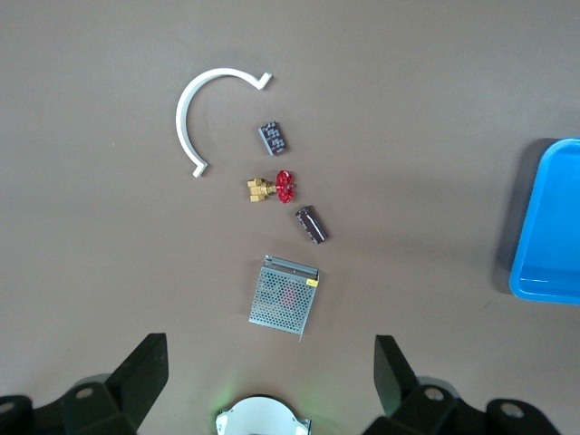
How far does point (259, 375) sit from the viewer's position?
693 millimetres

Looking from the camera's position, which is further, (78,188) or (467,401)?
(467,401)

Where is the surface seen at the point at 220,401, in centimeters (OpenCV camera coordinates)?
(-14.8, 37.1, 71.7)

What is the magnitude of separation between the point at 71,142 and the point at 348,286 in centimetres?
54.1

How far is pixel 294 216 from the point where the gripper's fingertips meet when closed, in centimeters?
44.3

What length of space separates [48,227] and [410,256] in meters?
0.656

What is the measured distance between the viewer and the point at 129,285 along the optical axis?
66.0 cm

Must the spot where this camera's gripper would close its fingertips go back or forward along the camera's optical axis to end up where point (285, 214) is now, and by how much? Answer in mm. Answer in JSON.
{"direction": "forward", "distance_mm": 438}

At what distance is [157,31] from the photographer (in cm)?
53.7

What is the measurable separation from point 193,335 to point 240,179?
322 millimetres

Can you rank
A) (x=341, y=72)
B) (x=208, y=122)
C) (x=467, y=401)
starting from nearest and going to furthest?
(x=341, y=72), (x=208, y=122), (x=467, y=401)

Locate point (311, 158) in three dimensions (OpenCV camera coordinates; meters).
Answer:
(0.030, -0.103, 0.574)

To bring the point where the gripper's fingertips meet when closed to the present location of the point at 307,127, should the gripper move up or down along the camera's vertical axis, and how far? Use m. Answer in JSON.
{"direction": "up", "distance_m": 0.212}

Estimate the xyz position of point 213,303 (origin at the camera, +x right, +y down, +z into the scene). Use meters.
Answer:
(-0.149, 0.153, 0.657)

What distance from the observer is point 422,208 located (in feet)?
1.910

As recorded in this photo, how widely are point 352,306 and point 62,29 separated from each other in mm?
662

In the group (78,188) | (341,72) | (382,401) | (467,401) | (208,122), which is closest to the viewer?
(382,401)

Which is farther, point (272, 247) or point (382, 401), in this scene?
point (272, 247)

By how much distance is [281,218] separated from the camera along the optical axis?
1.984ft

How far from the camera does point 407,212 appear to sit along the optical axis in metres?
0.586

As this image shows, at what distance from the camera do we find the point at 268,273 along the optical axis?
1.963 feet

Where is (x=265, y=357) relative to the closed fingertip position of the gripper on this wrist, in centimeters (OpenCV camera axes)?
(-4.4, 20.2, 51.7)

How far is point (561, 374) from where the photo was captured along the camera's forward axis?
0.644m

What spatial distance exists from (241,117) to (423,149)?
0.295 meters

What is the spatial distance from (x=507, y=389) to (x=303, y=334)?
40.1 centimetres

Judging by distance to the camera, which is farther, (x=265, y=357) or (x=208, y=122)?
(x=265, y=357)

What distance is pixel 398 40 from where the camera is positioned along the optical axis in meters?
0.518
